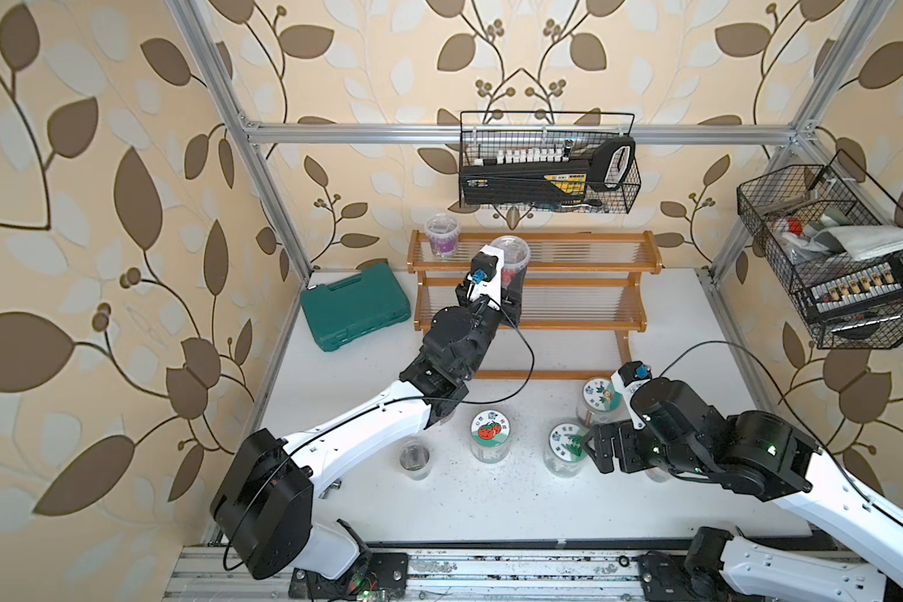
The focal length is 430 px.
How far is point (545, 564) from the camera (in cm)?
77.1
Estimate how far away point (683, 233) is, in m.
1.169
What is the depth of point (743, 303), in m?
1.175
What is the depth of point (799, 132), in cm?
91.0
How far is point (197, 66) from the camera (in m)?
0.818
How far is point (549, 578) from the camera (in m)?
0.768
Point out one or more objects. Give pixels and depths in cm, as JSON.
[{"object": "aluminium frame", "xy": [247, 138], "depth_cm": 93.7}, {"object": "white paper bag", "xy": [862, 242], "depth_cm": 64.9}, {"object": "box of small bottles", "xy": [886, 283], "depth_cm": 66.3}, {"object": "black saw handle", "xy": [606, 148], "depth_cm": 84.0}, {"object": "green plastic tool case", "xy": [344, 311], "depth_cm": 110.4}]
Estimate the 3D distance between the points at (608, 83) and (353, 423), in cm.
79.8
